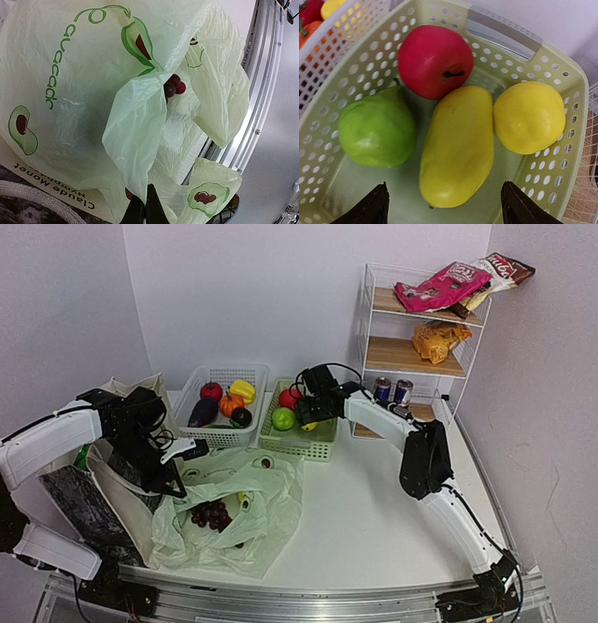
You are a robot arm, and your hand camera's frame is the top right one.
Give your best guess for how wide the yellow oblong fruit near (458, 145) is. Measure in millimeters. 60 millimetres
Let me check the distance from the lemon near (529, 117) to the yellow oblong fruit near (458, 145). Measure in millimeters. 66 millimetres
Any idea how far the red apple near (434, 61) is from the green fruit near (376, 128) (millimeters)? 72 millimetres
